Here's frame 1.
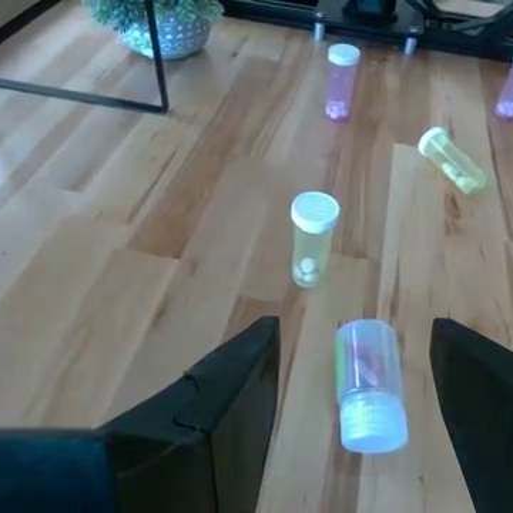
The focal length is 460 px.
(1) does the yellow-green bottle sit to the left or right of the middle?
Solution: Right.
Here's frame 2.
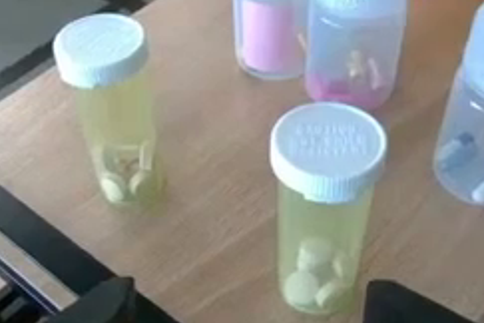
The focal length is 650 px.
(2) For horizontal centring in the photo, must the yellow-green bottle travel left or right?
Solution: Right.
